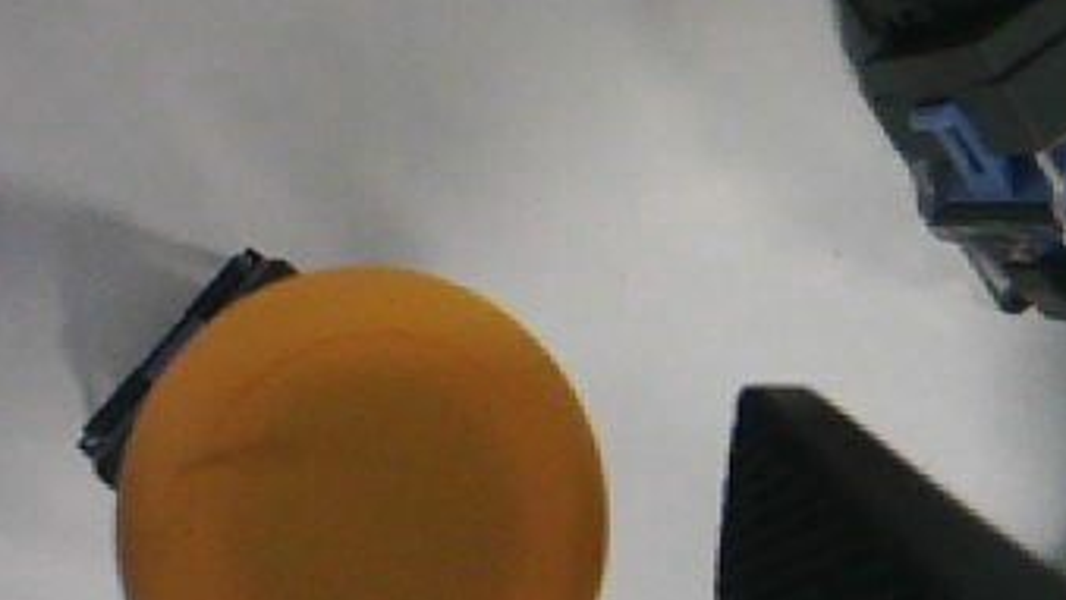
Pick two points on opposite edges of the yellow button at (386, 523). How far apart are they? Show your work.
Actual span ≈ 3.8 cm
Endpoints: (121, 523), (605, 523)
Span in the image = 605 − 121 = 484 px
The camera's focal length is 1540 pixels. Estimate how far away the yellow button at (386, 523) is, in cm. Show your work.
Depth = focal length × actual span ÷ span in the image = 1540 × 3.8 ÷ 484 = 12.1 cm
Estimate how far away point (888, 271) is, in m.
0.21
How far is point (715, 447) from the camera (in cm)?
20.5
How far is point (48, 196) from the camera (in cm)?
19.5
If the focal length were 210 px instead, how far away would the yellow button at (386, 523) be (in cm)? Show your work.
Depth = focal length × actual span ÷ span in the image = 210 × 3.8 ÷ 484 = 1.6 cm
